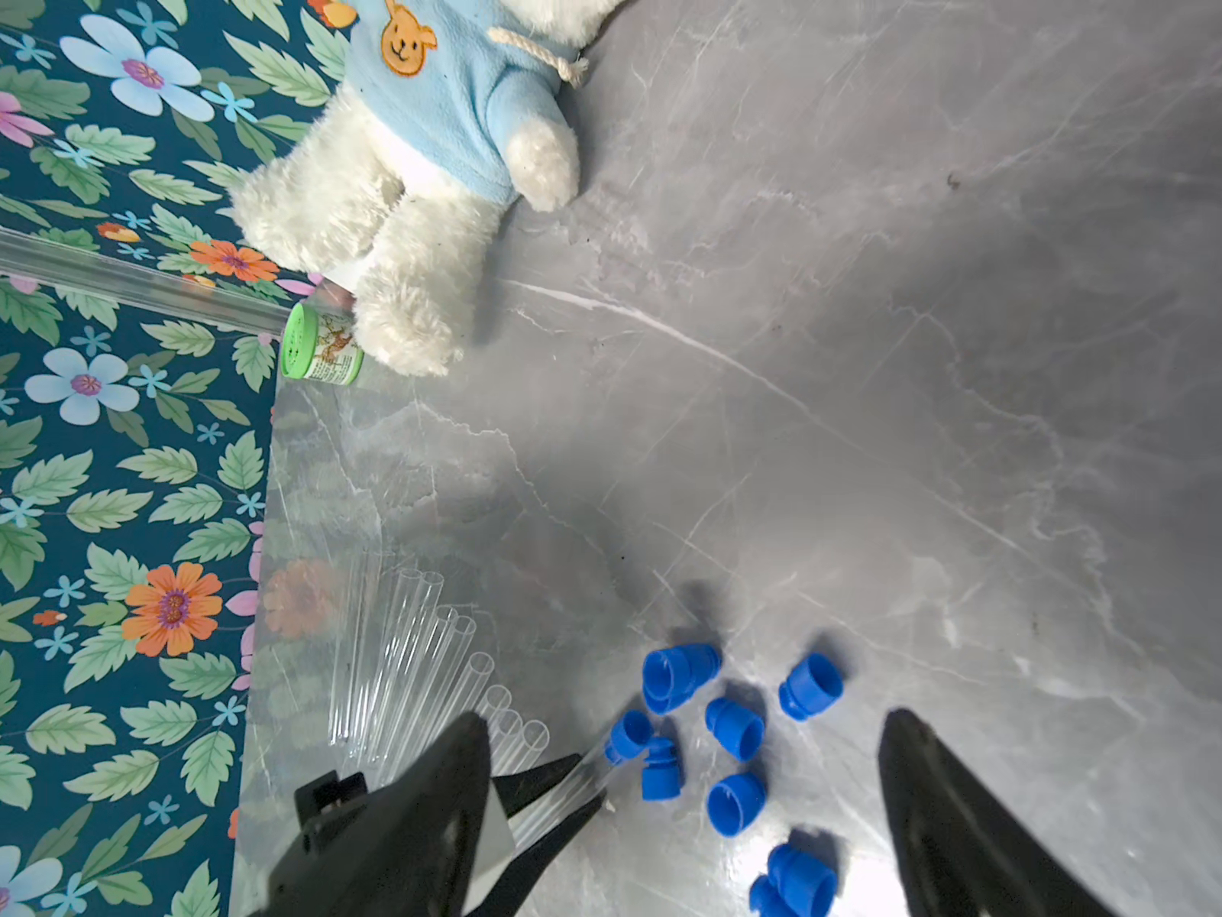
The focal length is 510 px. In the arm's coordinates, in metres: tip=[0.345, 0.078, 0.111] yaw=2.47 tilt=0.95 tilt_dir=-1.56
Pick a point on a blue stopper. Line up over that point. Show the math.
Blue stopper: at (811, 689)
Where the gripper would land: (874, 668)
Offset right in the image ~ -0.016 m
Offset up in the image ~ -0.007 m
Image right, in the arm's axes = (cos(yaw), sin(yaw)) = (cos(2.47), sin(2.47)) = (-0.783, 0.622)
Image up, in the arm's axes = (-sin(yaw), cos(yaw)) = (-0.622, -0.783)
Move = offset right * image right + offset up * image up = -0.016 * (-0.783, 0.622) + (-0.007) * (-0.622, -0.783) = (0.017, -0.004) m
Target = tip + move = (0.345, 0.078) + (0.017, -0.004) = (0.362, 0.074) m
Length of the move = sqrt(0.017**2 + (-0.004)**2) = 0.017 m
Lined up already (within 0.02 m)? 0.017 < 0.02, so yes
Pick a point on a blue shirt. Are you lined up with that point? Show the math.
Blue shirt: at (475, 87)
Where the gripper would land: (874, 668)
Offset right in the image ~ -0.171 m
Offset up in the image ~ 0.270 m
Image right, in the arm's axes = (cos(yaw), sin(yaw)) = (cos(2.47), sin(2.47)) = (-0.783, 0.622)
Image up, in the arm's axes = (-sin(yaw), cos(yaw)) = (-0.622, -0.783)
Move = offset right * image right + offset up * image up = -0.171 * (-0.783, 0.622) + 0.270 * (-0.622, -0.783) = (-0.034, -0.318) m
Target = tip + move = (0.345, 0.078) + (-0.034, -0.318) = (0.311, -0.240) m
Length of the move = sqrt((-0.034)**2 + (-0.318)**2) = 0.320 m
Lined up (within 0.02 m)? 0.320 >= 0.02, so no
